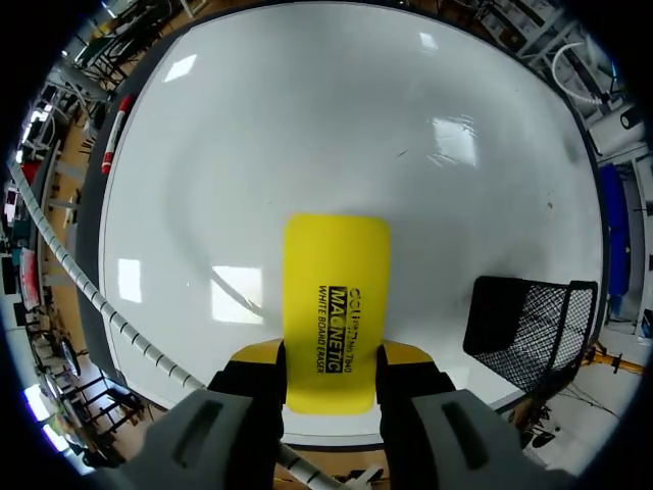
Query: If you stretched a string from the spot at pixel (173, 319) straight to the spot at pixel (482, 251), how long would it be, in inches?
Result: Around 11.0 in.
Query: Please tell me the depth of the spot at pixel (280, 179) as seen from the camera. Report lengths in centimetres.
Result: It's about 15.3 cm away.
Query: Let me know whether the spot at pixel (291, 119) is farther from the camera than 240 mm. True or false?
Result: False.
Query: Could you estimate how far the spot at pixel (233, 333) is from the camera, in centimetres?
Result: About 14.9 cm.
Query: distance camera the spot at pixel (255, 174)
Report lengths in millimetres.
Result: The spot at pixel (255, 174) sits about 153 mm away.
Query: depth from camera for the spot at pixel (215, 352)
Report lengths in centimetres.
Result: 14.8 cm from the camera.
